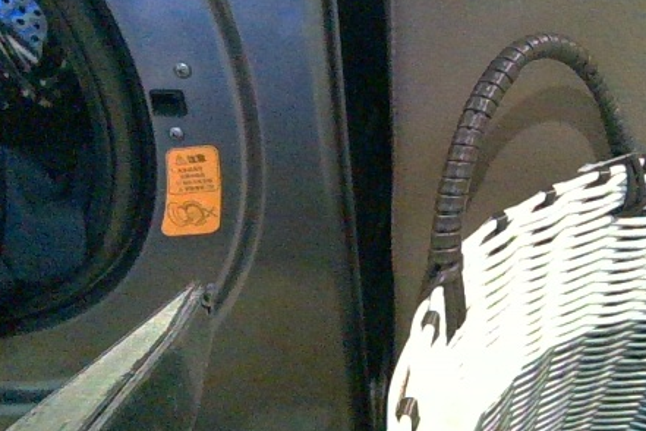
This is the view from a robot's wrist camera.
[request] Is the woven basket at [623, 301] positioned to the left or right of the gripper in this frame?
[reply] right
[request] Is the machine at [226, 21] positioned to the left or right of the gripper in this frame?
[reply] left
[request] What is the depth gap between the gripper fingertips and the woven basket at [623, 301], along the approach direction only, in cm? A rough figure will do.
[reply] 18 cm
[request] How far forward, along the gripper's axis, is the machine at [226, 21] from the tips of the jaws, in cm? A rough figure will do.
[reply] 20 cm
